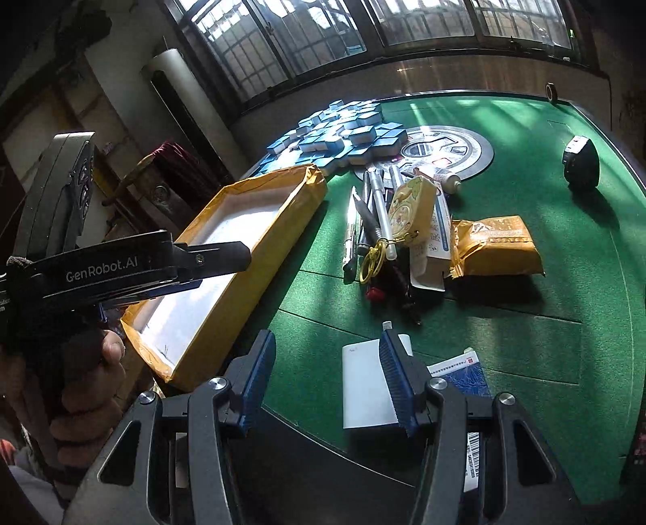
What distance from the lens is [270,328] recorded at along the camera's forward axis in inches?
9.10

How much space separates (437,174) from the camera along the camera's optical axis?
0.254 metres

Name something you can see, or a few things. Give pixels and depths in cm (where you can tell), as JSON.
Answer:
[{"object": "blue booklet", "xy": [464, 372], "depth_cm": 10.8}, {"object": "black tape measure", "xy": [582, 162]}, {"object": "yellow keychain toy", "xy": [407, 209], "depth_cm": 19.7}, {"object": "yellow packet", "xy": [500, 246], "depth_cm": 14.9}, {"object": "white carton", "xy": [435, 246], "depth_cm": 18.6}, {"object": "white power bank", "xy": [362, 387], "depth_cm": 13.5}]

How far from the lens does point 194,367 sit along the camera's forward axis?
0.184 m

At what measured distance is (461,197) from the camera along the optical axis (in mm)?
240

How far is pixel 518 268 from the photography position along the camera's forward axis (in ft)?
0.484

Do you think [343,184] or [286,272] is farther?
[343,184]

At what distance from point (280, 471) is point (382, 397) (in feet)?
0.296

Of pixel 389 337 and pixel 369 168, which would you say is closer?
pixel 389 337

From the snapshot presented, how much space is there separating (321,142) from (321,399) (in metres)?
0.421

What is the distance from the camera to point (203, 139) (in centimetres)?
148.2

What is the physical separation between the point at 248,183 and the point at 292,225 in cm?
19.5

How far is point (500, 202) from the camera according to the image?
0.693ft

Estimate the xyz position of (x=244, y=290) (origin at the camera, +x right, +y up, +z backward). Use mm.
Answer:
(-76, -16, -226)

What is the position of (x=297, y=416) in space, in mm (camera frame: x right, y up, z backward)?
(-20, -107, -164)

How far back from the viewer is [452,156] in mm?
294

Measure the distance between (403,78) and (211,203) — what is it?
1.288 metres

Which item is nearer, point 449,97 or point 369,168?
point 369,168
